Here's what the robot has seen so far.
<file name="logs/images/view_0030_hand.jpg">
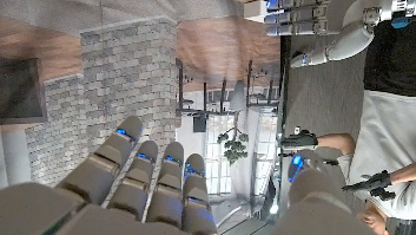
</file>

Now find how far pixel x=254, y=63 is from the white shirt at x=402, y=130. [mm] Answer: ~876 millimetres
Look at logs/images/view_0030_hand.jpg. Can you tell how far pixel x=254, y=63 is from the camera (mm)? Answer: Roughly 1108 millimetres.
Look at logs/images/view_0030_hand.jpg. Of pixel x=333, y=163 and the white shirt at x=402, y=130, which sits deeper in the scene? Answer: That's pixel x=333, y=163.
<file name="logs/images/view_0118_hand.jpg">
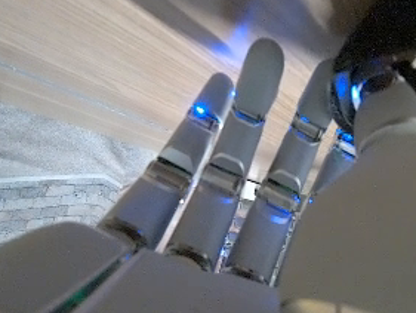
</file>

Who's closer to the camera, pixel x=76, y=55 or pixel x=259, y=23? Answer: The closer one is pixel x=259, y=23.
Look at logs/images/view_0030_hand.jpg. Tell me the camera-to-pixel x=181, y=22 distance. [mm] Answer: It's about 833 millimetres away.
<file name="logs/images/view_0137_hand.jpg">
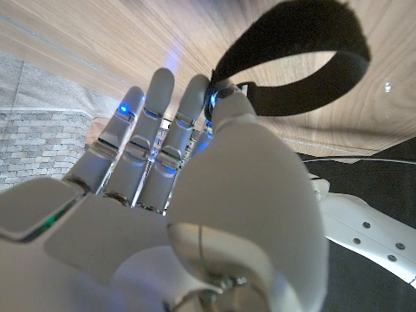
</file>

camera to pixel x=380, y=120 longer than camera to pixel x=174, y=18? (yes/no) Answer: Yes.
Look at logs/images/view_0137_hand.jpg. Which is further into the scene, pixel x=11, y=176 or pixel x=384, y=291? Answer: Pixel x=384, y=291 is further away.
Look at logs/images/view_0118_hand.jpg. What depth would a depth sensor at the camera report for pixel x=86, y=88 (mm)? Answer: Close to 341 millimetres.
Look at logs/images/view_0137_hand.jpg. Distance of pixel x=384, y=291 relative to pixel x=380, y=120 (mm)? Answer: Roughly 1646 millimetres in a straight line.
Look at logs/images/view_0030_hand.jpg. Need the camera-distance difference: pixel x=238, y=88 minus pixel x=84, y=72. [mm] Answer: 416 millimetres.
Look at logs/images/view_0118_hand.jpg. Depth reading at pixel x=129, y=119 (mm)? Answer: I'd say 433 millimetres.
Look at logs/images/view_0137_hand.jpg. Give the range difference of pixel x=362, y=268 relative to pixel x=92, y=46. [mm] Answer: 1211 millimetres behind.
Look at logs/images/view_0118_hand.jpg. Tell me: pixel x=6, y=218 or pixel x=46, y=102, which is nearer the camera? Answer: pixel x=46, y=102
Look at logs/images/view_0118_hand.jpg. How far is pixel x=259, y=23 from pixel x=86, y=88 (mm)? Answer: Estimated: 240 millimetres.
